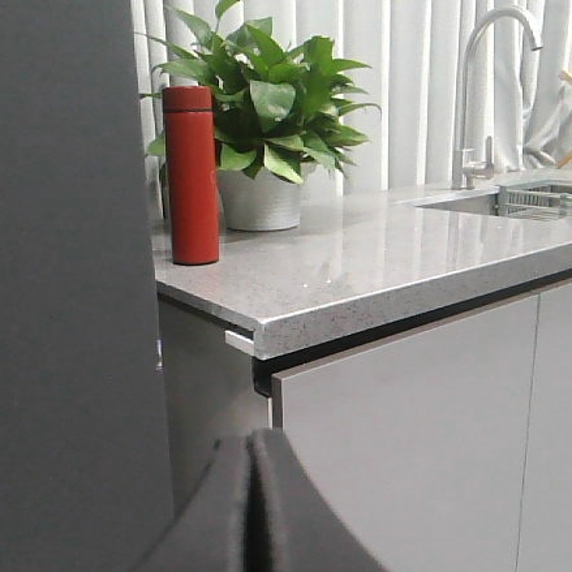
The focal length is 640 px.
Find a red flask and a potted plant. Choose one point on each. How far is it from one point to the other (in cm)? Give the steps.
Red flask: pixel (192, 173), depth ≈ 87.5 cm
Potted plant: pixel (261, 119), depth ≈ 100.3 cm
Difference in the image plane ≈ 14.7 cm
Depth difference = 100.3 − 87.5 = 12.8 cm
Total distance = √(difference in the image plane² + depth difference²) = √(14.7² + 12.8²) = 19.5 cm
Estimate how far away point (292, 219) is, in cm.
115.0
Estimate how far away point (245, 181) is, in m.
1.099
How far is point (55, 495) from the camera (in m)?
0.517
